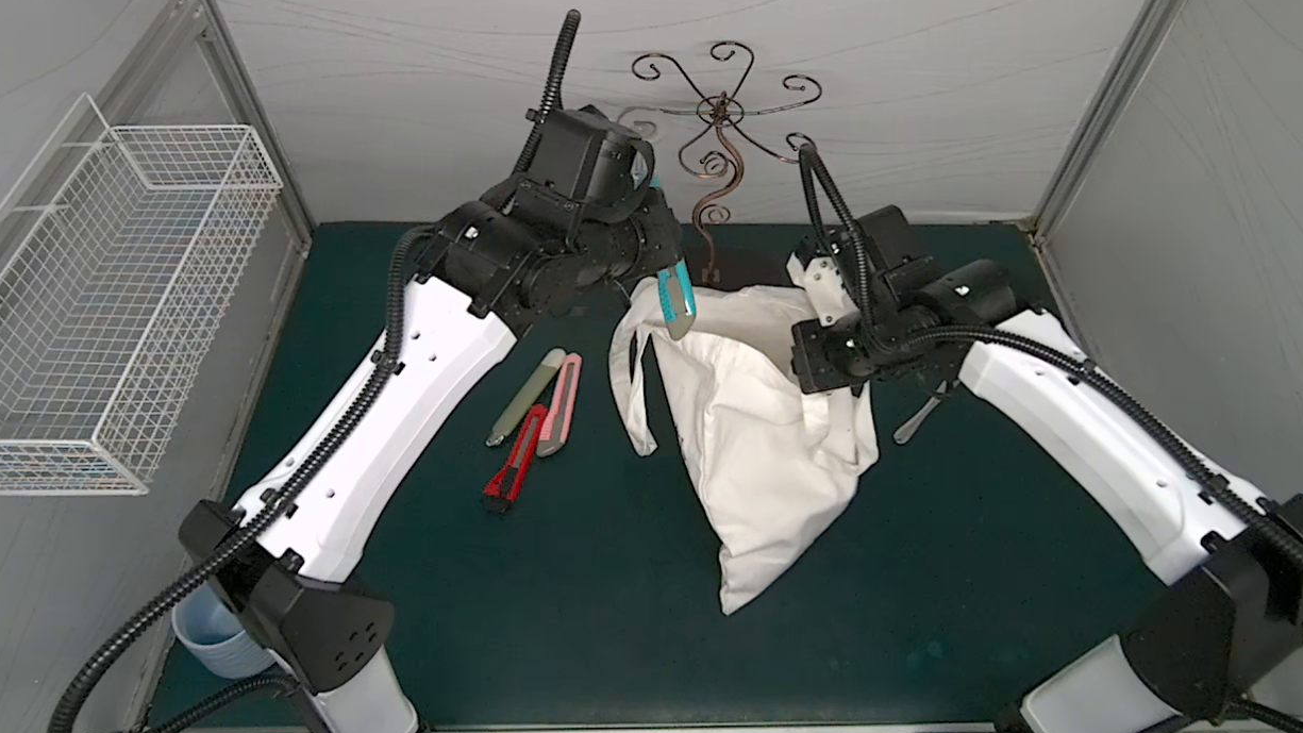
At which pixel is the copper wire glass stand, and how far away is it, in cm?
(718, 144), 95.5 cm
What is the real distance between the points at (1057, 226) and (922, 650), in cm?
74.1
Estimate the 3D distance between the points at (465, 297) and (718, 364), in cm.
34.8
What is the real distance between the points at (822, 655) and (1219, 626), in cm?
47.5
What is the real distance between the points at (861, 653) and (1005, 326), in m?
0.465
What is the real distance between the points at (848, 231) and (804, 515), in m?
0.338
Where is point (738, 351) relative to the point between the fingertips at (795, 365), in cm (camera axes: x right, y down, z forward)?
-6.6, -1.8, -5.7
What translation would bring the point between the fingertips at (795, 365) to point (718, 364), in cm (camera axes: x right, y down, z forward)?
-8.6, -0.6, -5.5
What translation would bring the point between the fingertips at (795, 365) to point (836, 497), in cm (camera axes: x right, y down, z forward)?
4.9, 14.4, 2.2
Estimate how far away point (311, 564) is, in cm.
42.1
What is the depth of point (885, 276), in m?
0.612
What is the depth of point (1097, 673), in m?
0.563
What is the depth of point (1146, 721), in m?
0.539
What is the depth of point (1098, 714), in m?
0.579
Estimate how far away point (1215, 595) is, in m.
0.419
